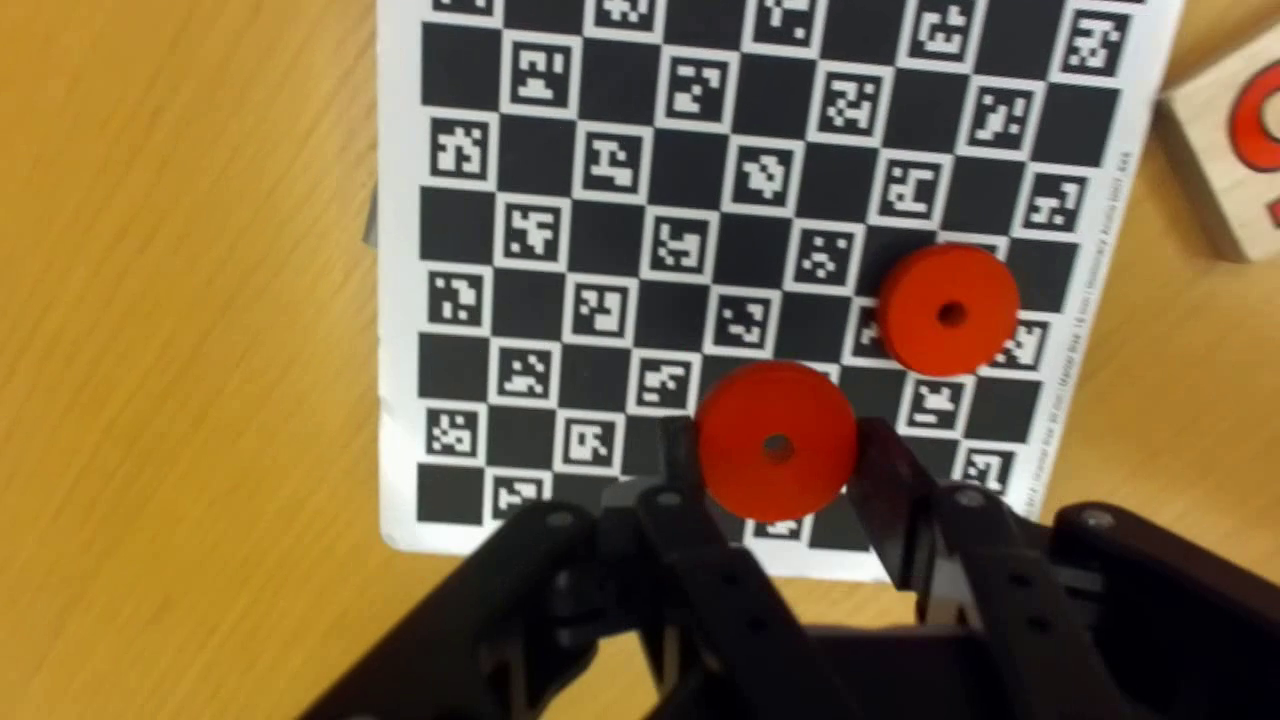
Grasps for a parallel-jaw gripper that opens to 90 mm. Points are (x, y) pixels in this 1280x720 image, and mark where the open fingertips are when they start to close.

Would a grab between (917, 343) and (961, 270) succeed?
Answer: No

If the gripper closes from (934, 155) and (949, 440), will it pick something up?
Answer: Yes

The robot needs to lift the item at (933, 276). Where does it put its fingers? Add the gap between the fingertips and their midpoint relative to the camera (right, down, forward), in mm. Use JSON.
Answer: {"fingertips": [[882, 396], [1000, 212]], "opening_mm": 58, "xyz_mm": [82, -16, 204]}

